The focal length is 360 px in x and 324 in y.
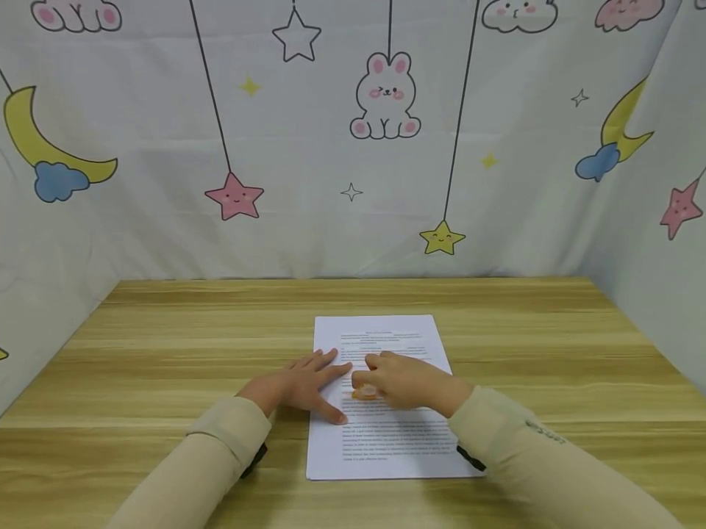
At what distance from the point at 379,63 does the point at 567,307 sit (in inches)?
23.28

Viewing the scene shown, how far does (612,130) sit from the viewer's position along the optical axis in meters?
0.604

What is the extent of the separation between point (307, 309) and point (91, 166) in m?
0.470

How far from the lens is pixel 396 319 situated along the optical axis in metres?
0.664

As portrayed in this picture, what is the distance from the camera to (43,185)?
573mm

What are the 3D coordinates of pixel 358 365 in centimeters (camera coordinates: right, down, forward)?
(0.9, 17.7, 57.0)

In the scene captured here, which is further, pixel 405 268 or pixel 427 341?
pixel 405 268

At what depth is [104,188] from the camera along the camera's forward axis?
63.6 centimetres

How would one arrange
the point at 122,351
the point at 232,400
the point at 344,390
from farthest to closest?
the point at 122,351
the point at 344,390
the point at 232,400

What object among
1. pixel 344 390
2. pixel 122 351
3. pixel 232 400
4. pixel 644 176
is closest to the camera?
pixel 232 400

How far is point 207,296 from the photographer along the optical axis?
0.715 metres

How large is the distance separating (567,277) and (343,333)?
523 mm

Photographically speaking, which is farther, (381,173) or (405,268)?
(405,268)

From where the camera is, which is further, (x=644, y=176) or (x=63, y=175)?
(x=644, y=176)

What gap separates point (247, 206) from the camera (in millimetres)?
675

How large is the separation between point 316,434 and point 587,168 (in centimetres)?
64.9

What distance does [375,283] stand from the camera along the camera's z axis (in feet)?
2.495

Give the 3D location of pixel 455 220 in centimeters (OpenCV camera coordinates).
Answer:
(19.9, -9.6, 71.0)

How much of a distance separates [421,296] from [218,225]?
0.427 meters

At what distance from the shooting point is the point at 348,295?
718 mm

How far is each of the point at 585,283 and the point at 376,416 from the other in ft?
1.881

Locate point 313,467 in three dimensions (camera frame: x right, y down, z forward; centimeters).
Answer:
(-4.8, 27.5, 43.8)

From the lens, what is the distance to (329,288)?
0.738m
